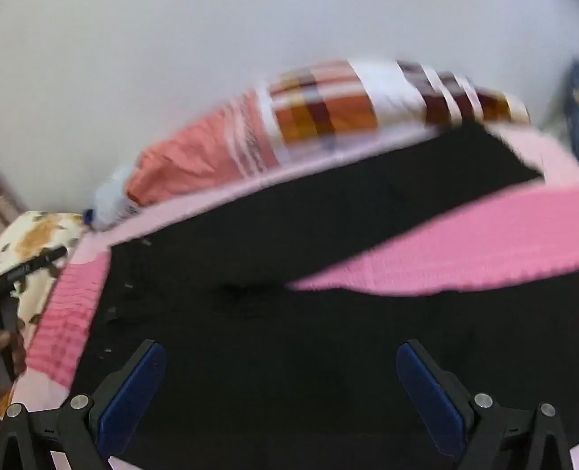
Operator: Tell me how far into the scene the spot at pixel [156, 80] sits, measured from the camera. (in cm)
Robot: Roughly 51.7 cm
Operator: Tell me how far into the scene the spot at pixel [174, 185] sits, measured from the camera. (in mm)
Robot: Roughly 549 mm
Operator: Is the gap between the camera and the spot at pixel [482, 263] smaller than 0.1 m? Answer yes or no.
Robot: No
